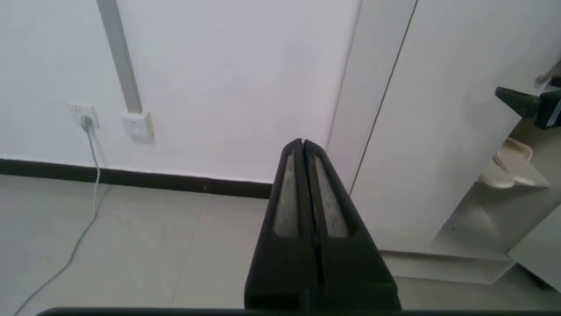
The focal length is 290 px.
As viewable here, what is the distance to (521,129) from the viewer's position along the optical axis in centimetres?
64.9

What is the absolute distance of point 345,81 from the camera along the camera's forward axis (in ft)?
1.996

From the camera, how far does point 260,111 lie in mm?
696

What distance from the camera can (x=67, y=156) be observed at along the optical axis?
0.793 metres

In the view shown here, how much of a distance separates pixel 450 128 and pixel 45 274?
2.956ft

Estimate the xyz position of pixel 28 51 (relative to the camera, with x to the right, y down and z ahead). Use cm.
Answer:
(-55.0, -24.5, 62.2)

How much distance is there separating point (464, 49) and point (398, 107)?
0.349 feet

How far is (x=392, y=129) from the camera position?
43.6 centimetres

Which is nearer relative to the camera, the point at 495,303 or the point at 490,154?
the point at 490,154

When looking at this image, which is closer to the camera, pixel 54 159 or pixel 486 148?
pixel 486 148

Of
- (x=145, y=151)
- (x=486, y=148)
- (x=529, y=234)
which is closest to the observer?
(x=486, y=148)

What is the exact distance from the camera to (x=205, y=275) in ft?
2.254

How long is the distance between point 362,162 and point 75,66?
0.661 metres

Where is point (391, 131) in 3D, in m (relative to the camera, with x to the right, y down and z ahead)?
(0.179, -0.047, 0.438)

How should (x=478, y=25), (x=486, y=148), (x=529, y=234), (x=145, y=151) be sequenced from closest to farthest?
(x=478, y=25) < (x=486, y=148) < (x=529, y=234) < (x=145, y=151)

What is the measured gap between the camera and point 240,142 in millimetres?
754

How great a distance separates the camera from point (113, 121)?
720 mm

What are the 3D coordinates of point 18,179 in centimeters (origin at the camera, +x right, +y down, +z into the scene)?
(-75.9, 5.3, 82.6)

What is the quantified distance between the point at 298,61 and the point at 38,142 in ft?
2.406

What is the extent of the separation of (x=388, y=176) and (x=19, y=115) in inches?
35.26

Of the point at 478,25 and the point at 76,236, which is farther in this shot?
the point at 76,236

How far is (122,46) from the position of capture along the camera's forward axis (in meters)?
0.602

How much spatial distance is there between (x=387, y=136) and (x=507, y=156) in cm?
41.0
